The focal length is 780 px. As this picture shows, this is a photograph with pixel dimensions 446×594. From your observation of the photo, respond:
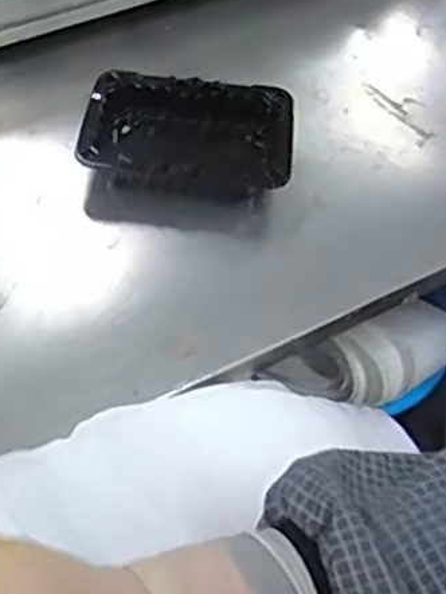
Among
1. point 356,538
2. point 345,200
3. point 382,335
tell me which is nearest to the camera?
point 356,538

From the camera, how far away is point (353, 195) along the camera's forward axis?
28.72 inches

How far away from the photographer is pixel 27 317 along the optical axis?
0.636m

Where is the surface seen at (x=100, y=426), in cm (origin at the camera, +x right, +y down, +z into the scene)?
(-8.7, 9.0, 55.6)

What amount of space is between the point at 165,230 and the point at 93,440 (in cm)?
20.3

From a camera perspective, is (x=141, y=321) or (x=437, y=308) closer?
(x=141, y=321)

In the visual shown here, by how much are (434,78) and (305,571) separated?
1.973 ft

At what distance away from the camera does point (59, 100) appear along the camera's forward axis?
0.797 metres

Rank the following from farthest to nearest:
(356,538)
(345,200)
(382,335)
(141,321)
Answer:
1. (382,335)
2. (345,200)
3. (141,321)
4. (356,538)

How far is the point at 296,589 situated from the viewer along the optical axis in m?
0.377

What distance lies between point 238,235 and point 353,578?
0.361 metres

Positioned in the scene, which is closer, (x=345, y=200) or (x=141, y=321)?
(x=141, y=321)

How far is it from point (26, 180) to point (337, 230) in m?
0.285

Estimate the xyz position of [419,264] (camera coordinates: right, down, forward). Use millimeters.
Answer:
(170, -31, 708)

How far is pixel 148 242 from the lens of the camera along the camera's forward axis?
0.665 meters

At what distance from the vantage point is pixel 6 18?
71.4 cm

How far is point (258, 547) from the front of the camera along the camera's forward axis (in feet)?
1.283

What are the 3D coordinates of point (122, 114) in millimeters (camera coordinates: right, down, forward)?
(-99, -181, 753)

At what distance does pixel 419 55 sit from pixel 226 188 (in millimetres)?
310

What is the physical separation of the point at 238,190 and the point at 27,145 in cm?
21.3

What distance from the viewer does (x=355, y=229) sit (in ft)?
2.323

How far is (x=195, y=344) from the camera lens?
2.054 ft
